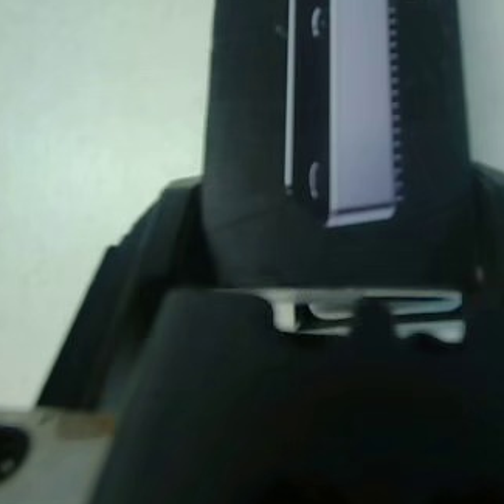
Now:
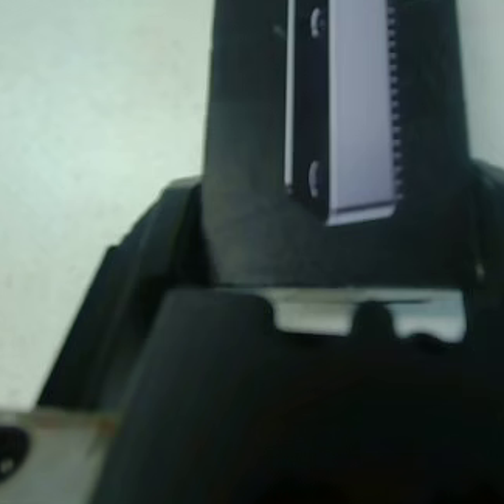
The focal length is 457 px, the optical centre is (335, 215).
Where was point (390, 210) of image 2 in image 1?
moved
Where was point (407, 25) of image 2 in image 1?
moved
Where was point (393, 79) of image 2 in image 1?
moved
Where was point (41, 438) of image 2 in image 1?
on the gripper
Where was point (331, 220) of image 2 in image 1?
moved
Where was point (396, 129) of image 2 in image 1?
moved
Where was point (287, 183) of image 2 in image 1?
moved
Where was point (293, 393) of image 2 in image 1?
on the gripper
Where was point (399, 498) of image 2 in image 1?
on the gripper
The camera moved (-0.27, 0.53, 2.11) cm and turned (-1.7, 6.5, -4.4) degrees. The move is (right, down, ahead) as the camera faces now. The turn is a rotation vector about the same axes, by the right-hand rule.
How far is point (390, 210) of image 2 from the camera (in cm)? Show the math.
Same point in image 1: it moved, so can't triangulate
Estimated depth ≈ 9.2 cm
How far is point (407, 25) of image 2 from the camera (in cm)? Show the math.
Same point in image 1: it moved, so can't triangulate
Estimated depth ≈ 10.1 cm
